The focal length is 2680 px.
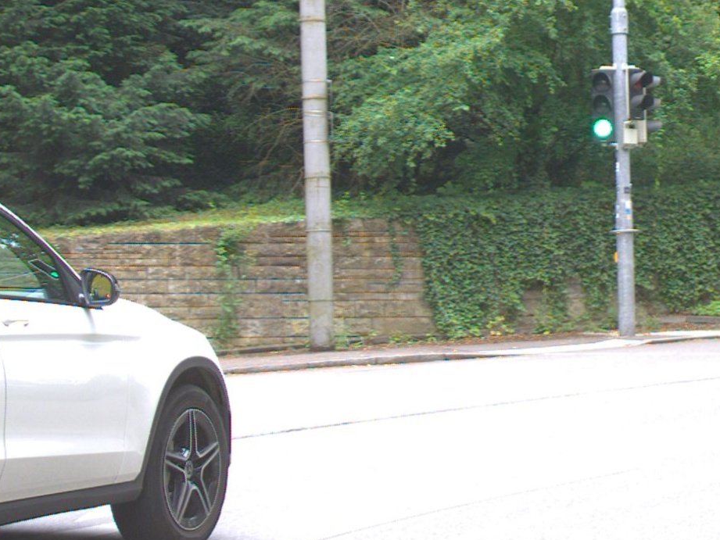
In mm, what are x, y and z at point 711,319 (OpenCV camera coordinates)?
(4415, 618, 33602)

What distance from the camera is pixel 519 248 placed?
33.0 meters

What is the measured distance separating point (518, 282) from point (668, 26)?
373cm

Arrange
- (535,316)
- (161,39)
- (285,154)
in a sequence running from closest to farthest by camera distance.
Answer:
(535,316), (161,39), (285,154)

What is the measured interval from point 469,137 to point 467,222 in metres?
2.59

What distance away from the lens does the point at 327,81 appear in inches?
1225

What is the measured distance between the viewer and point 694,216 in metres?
33.9

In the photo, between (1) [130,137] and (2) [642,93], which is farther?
(1) [130,137]

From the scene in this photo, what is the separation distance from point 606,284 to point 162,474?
2252 cm

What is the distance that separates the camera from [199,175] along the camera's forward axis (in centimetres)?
3951

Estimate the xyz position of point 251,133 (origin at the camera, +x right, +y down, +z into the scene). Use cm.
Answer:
(-156, -195, 3850)

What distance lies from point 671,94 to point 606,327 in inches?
135

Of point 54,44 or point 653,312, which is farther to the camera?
point 54,44

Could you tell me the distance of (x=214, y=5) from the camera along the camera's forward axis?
36.8m

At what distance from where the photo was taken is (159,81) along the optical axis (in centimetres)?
3459

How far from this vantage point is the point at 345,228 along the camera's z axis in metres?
30.9

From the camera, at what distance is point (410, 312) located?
1276 inches

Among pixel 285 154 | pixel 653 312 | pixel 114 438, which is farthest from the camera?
pixel 285 154

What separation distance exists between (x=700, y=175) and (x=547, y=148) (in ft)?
14.1

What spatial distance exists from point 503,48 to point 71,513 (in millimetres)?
21837

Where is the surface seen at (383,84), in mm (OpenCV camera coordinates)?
(289, -2302, 33313)

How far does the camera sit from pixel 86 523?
35.8ft

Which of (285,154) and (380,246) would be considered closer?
(380,246)
